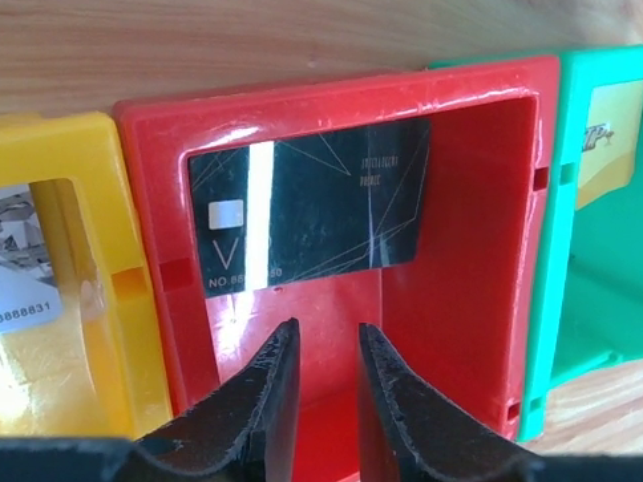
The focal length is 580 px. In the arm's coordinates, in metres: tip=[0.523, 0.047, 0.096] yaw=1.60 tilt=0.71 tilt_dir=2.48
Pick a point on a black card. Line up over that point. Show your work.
Black card: pixel (304, 199)
Going straight down, the gripper lands at: (260, 274)
Offset right in the image ~ 0.015 m
Offset up in the image ~ 0.024 m
Image right, in the arm's axes = (cos(yaw), sin(yaw)) = (cos(1.60), sin(1.60)) = (-0.029, 1.000)
Image up, in the arm's axes = (-sin(yaw), cos(yaw)) = (-1.000, -0.029)
Move = offset right * image right + offset up * image up = 0.015 * (-0.029, 1.000) + 0.024 * (-1.000, -0.029) = (-0.024, 0.014) m
Goal = tip + move = (0.523, 0.047) + (-0.024, 0.014) = (0.499, 0.061) m
Length of the move = sqrt((-0.024)**2 + 0.014**2) = 0.028 m
Lined up to begin with (within 0.02 m)? 0.028 >= 0.02, so no
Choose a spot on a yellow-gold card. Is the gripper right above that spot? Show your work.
Yellow-gold card: pixel (618, 98)
Going straight down, the gripper lands at: (260, 274)
Offset right in the image ~ 0.159 m
Offset up in the image ~ 0.051 m
Image right, in the arm's axes = (cos(yaw), sin(yaw)) = (cos(1.60), sin(1.60)) = (-0.029, 1.000)
Image up, in the arm's axes = (-sin(yaw), cos(yaw)) = (-1.000, -0.029)
Move = offset right * image right + offset up * image up = 0.159 * (-0.029, 1.000) + 0.051 * (-1.000, -0.029) = (-0.056, 0.158) m
Goal = tip + move = (0.523, 0.047) + (-0.056, 0.158) = (0.467, 0.205) m
Length of the move = sqrt((-0.056)**2 + 0.158**2) = 0.168 m
Lined up (within 0.02 m)? 0.168 >= 0.02, so no
